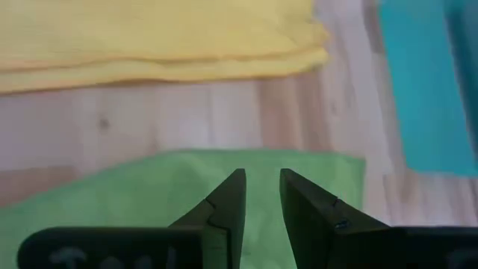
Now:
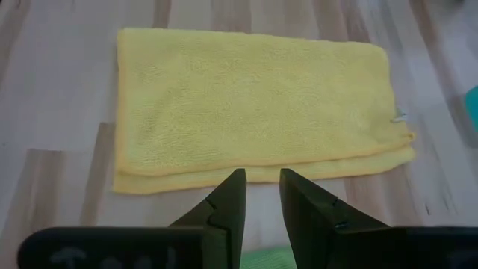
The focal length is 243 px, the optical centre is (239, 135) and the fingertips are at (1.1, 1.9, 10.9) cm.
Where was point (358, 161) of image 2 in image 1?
[269, 60]
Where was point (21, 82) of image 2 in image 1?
out of view
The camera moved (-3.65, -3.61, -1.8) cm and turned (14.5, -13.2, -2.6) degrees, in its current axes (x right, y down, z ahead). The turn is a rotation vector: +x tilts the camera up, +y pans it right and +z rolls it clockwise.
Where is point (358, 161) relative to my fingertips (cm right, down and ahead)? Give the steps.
Same point in image 1: (269, 60)
Lens distortion: small
Without the rotation = (269, 60) rotated by (-14.5, 13.2, 2.6) degrees = (328, 124)
Shift in y = 124 − 161 = -37 px
Pixels from centre = 124 − 135 = -11 px
Depth = (focal length × move down − pixels from centre × move ahead) / shift = (243 × (-3.61) − (-11) × (-1.8)) / (-37) = (-877.23 − 19.8) / (-37) = -897.03 / (-37) = 24.2 cm
Right of the camera = (x − centre x) × depth / focal length = (358 − 239) × 24.2 / 243 = 11.9 cm
Down from the camera = (y − centre y) × depth / focal length = (161 − 135) × 24.2 / 243 = 2.6 cm
Offset = (right, down, depth) − fingertips = (11.9, 2.6, 24.2) − (1.1, 1.9, 10.9) = (10.8, 0.7, 13.3) cm
Would the fingertips close on that exact spot? no
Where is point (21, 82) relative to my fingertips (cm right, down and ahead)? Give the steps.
Same point in image 1: out of view, so can't triangulate
Depth by eye ≈ 19.6 cm
Right of the camera ≈ -17.9 cm
Down from the camera ≈ -4.3 cm
Offset = (right, down, depth) − fingertips = (-17.9, -4.3, 19.6) − (1.1, 1.9, 10.9) = (-19.0, -6.2, 8.7) cm
Would the fingertips close on that exact spot? no
